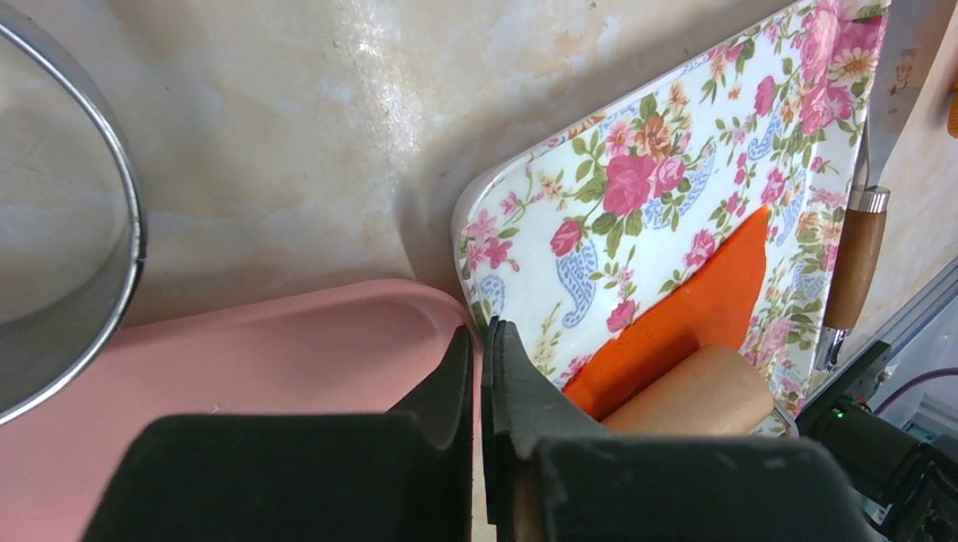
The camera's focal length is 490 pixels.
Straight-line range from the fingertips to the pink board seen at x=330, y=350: 5 centimeters.
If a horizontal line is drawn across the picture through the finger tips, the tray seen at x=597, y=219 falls above it.
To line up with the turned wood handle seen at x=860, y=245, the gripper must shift right.
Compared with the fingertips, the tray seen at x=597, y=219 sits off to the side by 4 centimeters right.
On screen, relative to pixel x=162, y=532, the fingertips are higher.
